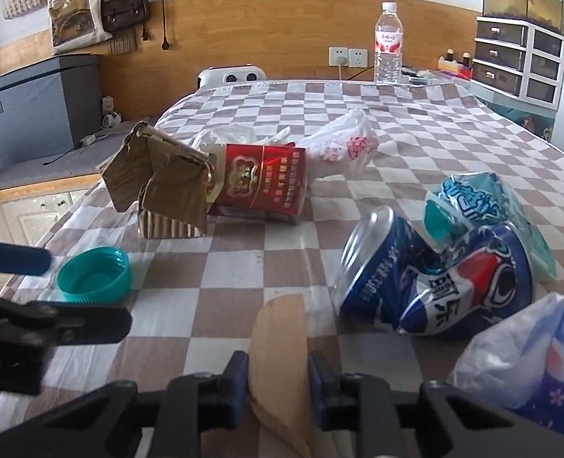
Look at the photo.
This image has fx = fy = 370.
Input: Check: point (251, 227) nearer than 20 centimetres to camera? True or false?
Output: False
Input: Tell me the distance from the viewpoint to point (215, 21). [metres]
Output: 1.378
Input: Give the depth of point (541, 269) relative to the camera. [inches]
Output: 8.4
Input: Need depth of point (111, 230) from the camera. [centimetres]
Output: 27.9
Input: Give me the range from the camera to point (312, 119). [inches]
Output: 22.0
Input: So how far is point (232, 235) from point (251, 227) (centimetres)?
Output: 1.7
